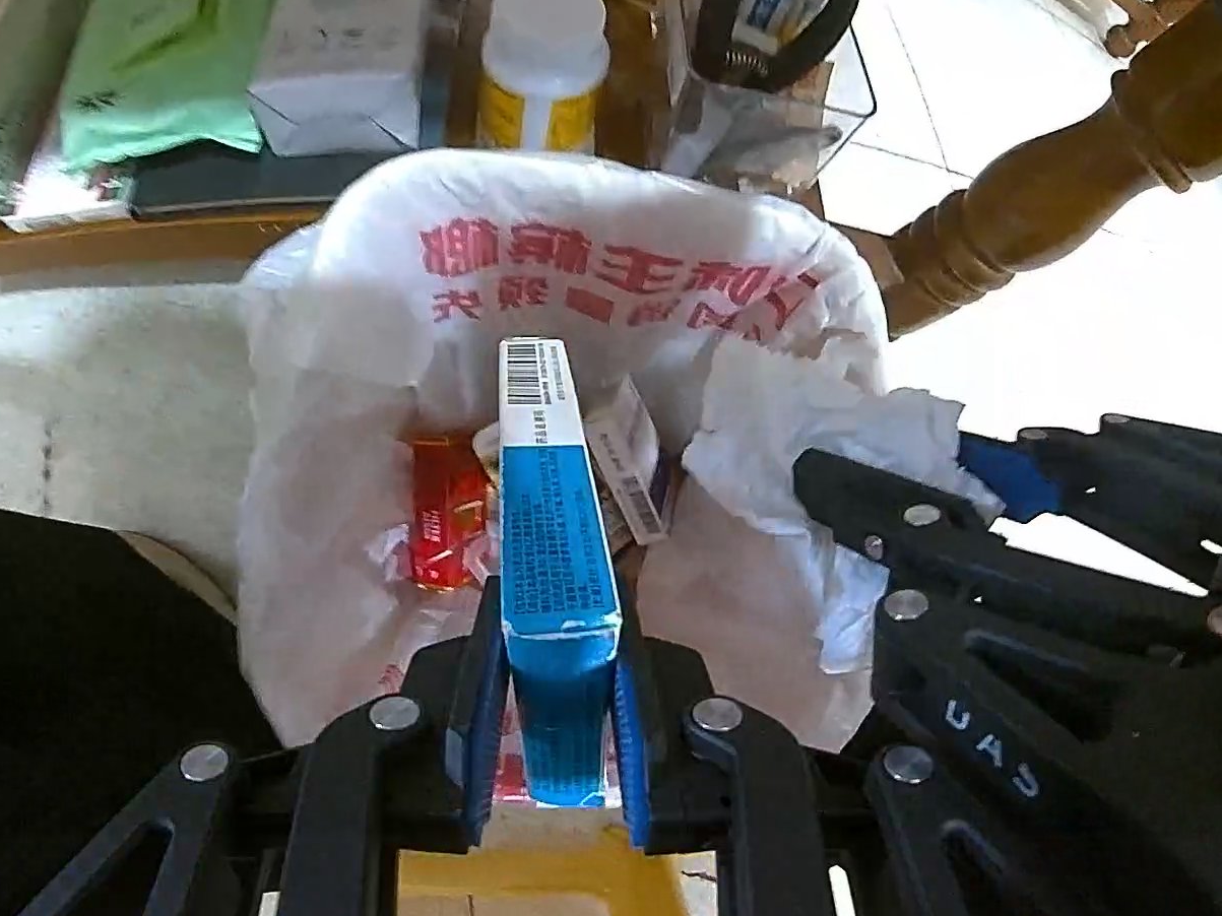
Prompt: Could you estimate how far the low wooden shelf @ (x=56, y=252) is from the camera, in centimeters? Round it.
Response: 25 cm

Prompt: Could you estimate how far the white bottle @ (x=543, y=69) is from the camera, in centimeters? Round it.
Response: 20 cm

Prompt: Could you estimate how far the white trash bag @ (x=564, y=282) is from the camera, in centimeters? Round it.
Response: 28 cm

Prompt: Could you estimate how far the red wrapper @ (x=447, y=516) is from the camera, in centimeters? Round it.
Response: 34 cm

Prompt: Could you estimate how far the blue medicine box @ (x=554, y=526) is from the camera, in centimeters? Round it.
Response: 11 cm

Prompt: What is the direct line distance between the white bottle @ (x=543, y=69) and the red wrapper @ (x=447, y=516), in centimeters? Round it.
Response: 24 cm

